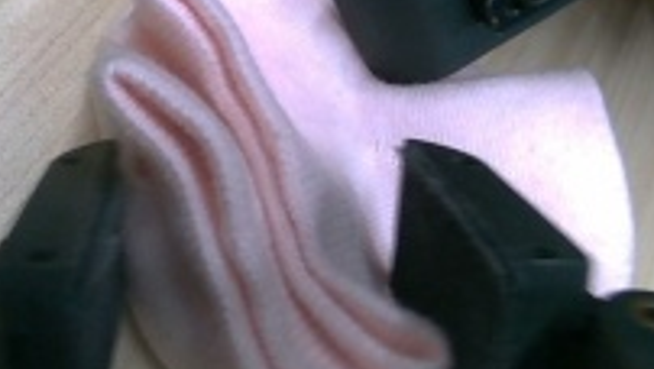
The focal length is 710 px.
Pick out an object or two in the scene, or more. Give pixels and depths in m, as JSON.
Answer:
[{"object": "pink cloth", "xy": [351, 250], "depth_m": 0.096}]

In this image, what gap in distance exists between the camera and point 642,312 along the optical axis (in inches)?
2.82

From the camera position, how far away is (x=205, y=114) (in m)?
0.09

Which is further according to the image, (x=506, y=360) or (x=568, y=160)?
(x=568, y=160)

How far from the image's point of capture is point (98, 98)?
0.329 ft

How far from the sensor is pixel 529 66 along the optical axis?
0.18 meters

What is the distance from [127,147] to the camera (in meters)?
0.09

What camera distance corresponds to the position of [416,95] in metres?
0.12

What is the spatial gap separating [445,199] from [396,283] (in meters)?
0.02

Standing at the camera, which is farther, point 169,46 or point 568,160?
point 568,160

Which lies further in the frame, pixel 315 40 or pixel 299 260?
pixel 315 40

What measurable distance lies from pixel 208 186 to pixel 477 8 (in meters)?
0.05

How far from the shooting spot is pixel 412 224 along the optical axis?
9.2cm

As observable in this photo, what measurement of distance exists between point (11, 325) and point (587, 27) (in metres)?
0.17

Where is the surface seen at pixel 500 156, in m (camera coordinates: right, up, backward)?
(0.026, 0.004, -0.115)

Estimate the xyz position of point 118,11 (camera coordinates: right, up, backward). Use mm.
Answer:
(-36, 30, -117)

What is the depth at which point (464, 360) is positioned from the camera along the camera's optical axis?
0.08 m
